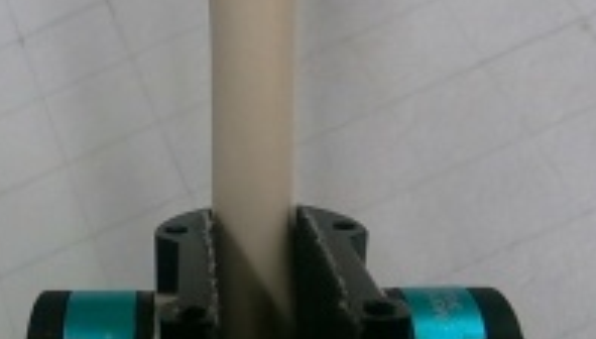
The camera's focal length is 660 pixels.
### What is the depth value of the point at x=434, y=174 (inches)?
5.8in.

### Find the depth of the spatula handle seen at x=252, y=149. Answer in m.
0.103m.

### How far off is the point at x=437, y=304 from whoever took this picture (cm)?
8.4cm.

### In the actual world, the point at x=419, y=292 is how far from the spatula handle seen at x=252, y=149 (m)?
0.034m.

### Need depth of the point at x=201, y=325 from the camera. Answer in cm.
7.2cm.

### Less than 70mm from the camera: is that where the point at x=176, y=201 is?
No.

